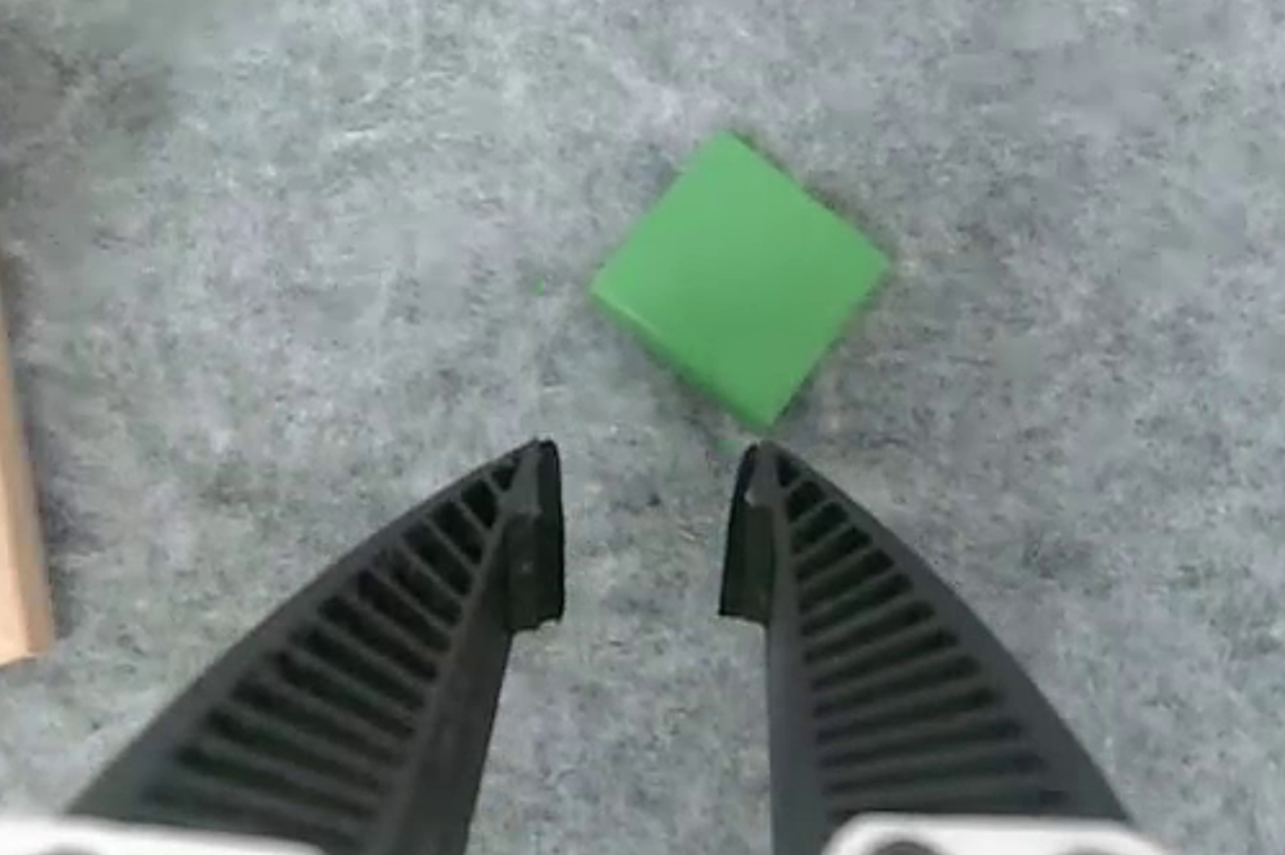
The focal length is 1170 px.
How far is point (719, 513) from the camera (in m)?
0.187
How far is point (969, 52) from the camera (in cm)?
20.5
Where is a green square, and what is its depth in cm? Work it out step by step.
Position in the image: (735, 276)
Endpoints: (650, 208), (828, 348)
Apparent span = sqrt((828 - 650)^2 + (348 - 208)^2) = 226 px
Real span ≈ 3.6 cm
Distance from the camera = focal length * real span / apparent span = 1170 * 3.6 / 226 = 18.6 cm
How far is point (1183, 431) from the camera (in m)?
0.192
